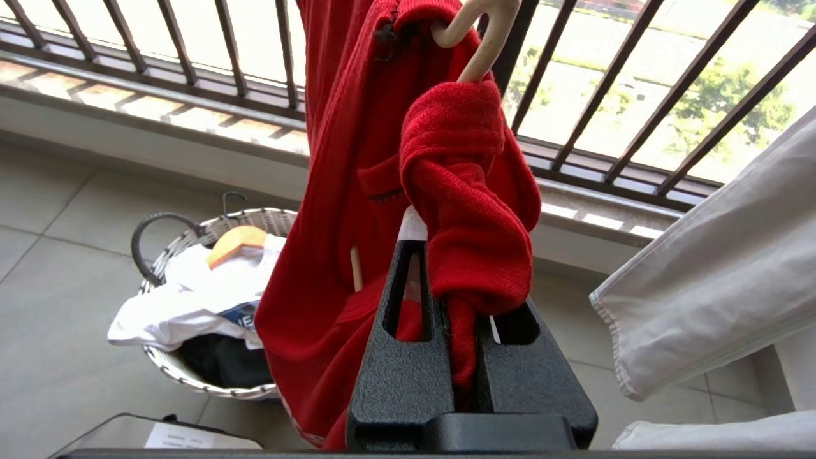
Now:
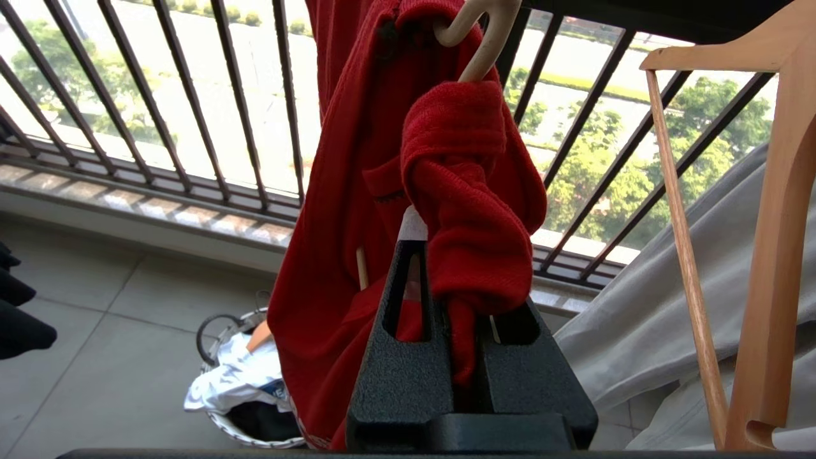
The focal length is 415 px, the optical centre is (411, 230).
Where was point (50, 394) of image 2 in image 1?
hidden
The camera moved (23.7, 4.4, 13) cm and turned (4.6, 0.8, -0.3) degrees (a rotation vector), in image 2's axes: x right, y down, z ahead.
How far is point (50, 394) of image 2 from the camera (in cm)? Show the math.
Same point in image 1: hidden, so can't triangulate
Depth by eye ≈ 116.5 cm
